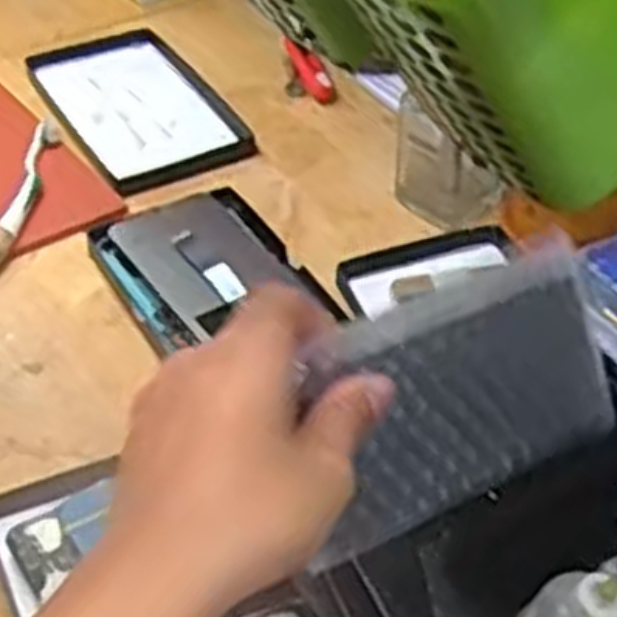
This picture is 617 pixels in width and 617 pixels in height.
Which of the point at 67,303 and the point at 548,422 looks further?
the point at 67,303

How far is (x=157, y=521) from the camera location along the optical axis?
0.375 m

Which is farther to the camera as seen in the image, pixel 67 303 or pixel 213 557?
pixel 67 303

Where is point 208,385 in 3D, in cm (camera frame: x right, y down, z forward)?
(-3.4, 2.6, 40.3)

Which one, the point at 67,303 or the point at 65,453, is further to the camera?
the point at 67,303

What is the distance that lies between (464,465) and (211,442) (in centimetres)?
14.1

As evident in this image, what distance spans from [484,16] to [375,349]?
8.17 inches

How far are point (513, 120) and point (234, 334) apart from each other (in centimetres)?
13.8

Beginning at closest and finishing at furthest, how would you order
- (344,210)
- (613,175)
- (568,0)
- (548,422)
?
(568,0)
(613,175)
(548,422)
(344,210)

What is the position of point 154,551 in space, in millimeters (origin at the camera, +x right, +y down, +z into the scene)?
(-48, 75, 367)

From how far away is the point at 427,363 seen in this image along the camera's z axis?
0.478 m

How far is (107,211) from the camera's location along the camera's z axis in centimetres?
77.2

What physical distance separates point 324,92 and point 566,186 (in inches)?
20.50

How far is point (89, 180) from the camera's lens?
0.783 metres

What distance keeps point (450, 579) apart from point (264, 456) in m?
0.240

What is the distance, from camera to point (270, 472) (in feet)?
1.294

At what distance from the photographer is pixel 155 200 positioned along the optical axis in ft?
2.469

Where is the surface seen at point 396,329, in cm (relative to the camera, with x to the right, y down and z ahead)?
(3.4, 0.8, 47.2)

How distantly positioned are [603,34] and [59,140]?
0.546 meters

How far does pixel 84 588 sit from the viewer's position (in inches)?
14.54

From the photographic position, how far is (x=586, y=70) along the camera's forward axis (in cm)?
31.0

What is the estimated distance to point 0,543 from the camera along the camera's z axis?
1.815 feet

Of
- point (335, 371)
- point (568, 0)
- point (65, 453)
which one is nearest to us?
point (568, 0)
